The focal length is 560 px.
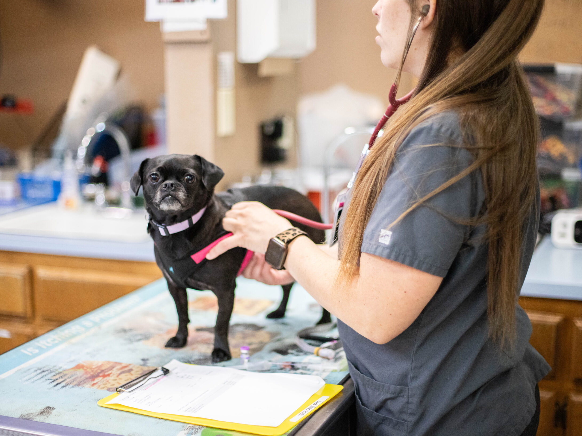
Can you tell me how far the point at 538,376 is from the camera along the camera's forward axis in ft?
3.61

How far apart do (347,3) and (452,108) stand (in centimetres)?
272

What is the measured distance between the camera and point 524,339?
1.03m

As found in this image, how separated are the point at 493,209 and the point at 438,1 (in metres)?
0.34

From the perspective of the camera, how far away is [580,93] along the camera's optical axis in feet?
7.67

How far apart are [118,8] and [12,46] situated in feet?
2.39

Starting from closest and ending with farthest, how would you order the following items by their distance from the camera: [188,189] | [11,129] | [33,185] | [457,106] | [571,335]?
[457,106], [188,189], [571,335], [33,185], [11,129]

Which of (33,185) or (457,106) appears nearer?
(457,106)

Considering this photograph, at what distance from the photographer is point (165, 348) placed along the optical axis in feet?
4.28

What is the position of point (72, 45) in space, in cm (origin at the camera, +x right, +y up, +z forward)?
(-127, 101, 329)

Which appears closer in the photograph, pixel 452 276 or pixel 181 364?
pixel 452 276

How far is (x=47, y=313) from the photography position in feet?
7.28

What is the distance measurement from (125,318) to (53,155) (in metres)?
2.00

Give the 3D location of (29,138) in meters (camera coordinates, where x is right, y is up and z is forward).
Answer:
(-1.60, 0.48, 3.44)

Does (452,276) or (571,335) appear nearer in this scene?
(452,276)

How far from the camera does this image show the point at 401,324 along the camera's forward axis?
876mm

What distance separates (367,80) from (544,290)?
6.61 feet

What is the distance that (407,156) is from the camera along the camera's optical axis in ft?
2.81

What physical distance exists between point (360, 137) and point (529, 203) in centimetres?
230

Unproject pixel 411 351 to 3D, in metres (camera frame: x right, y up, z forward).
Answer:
(0.20, -0.22, 0.93)

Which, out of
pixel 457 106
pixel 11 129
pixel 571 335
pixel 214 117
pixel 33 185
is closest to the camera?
pixel 457 106

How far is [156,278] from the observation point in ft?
6.87

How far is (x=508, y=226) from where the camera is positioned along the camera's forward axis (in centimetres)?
88
